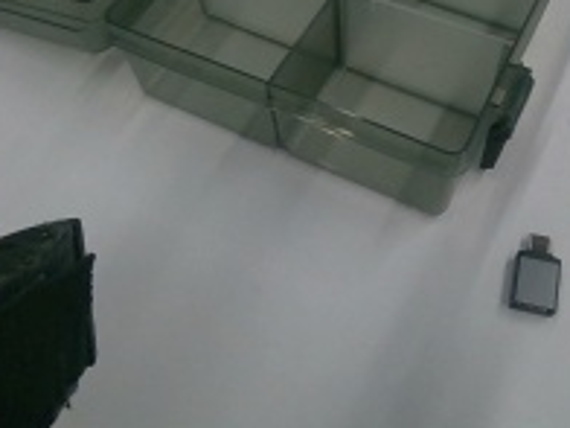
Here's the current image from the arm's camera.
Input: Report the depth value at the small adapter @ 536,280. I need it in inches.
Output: That's 7.8 inches.
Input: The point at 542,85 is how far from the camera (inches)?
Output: Close to 9.5 inches.
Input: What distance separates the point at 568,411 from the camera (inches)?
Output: About 7.3 inches.
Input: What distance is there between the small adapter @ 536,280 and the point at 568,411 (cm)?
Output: Roughly 4.1 centimetres in a straight line.
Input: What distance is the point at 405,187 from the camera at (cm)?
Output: It's 21.0 centimetres away.
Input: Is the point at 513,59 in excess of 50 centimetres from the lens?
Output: No
